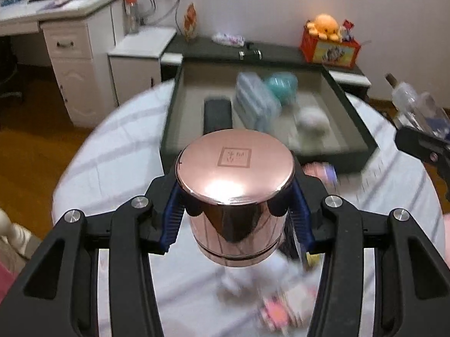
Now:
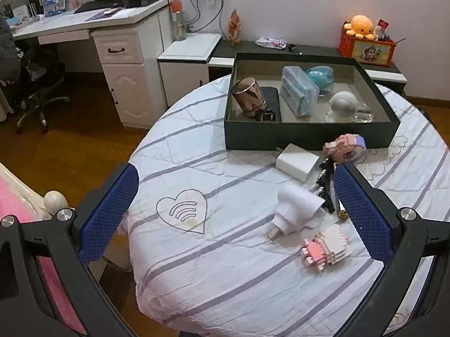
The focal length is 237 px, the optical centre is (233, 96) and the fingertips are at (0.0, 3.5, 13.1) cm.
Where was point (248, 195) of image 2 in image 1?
[191, 242]
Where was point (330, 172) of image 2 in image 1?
[292, 210]
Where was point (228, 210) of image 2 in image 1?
[169, 261]
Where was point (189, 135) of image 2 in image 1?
[122, 159]
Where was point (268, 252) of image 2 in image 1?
[219, 313]
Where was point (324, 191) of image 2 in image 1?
[286, 237]
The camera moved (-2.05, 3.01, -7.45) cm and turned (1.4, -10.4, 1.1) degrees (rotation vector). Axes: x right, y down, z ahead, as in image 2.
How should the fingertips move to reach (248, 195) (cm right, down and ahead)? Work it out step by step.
In image 1: (191, 242)
Lens distortion: too large to triangulate
Depth ~ 28.2 cm
Right of the camera ~ 1.8 cm
Down from the camera ~ 12.7 cm
Offset = (right, down, depth) - fingertips = (1.8, 12.7, 28.2) - (0.0, 3.5, 13.1) = (1.8, 9.2, 15.1) cm
Between the fingers? no
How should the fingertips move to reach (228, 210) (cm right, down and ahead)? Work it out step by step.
In image 1: (169, 261)
Lens distortion: too large to triangulate
Depth ~ 26.3 cm
Right of the camera ~ -0.7 cm
Down from the camera ~ 13.9 cm
Offset = (right, down, depth) - fingertips = (-0.7, 13.9, 26.3) - (0.0, 3.5, 13.1) = (-0.7, 10.4, 13.2) cm
Between the fingers? no
